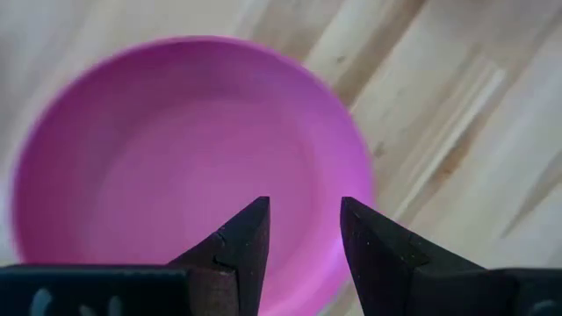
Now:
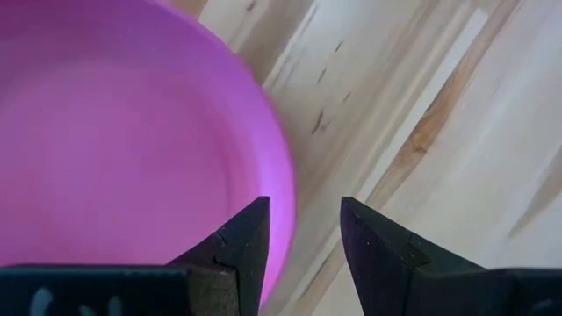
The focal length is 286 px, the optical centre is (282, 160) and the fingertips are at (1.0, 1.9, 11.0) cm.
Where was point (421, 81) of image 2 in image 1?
[454, 120]
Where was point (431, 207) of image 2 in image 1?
[449, 216]
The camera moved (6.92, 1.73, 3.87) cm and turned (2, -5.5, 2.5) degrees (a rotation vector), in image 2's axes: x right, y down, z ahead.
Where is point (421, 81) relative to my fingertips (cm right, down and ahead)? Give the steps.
Match in image 1: (454, 120)
Lens distortion: small
Without the rotation = (454, 120) rotated by (-2, 5.5, -2.5) degrees = (491, 119)
Shift in x = 491 - 421 = 70 px
Pixels from centre = 491 - 282 = 209 px
Depth = (focal length * move right - pixels from centre * move ahead) / shift = (286 * 6.92 - 209 * 3.87) / 70 = (1979.12 - 808.83) / 70 = 1170.29 / 70 = 16.7 cm
Right of the camera = (x - centre x) * depth / focal length = (421 - 282) * 16.7 / 286 = 8.1 cm
Down from the camera = (y - centre y) * depth / focal length = (81 - 160) * 16.7 / 286 = -4.6 cm
From the fingertips = (right, down, depth) - fingertips = (8.1, -4.6, 16.7) - (1.0, 1.9, 11.0) = (7.1, -6.5, 5.7) cm
Between the fingers? no
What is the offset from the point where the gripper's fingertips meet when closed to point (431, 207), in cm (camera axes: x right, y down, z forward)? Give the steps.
Match in image 1: (449, 216)
Lens distortion: small
Without the rotation = (449, 216) rotated by (-2, 5.5, -2.5) degrees = (492, 222)
Shift in x = 492 - 431 = 61 px
Pixels from centre = 492 - 282 = 210 px
Depth = (focal length * move right - pixels from centre * move ahead) / shift = (286 * 6.92 - 210 * 3.87) / 61 = (1979.12 - 812.7) / 61 = 1166.42 / 61 = 19.1 cm
Right of the camera = (x - centre x) * depth / focal length = (431 - 282) * 19.1 / 286 = 10.0 cm
Down from the camera = (y - centre y) * depth / focal length = (207 - 160) * 19.1 / 286 = 3.1 cm
From the fingertips = (right, down, depth) - fingertips = (10.0, 3.1, 19.1) - (1.0, 1.9, 11.0) = (9.0, 1.2, 8.1) cm
Between the fingers? no
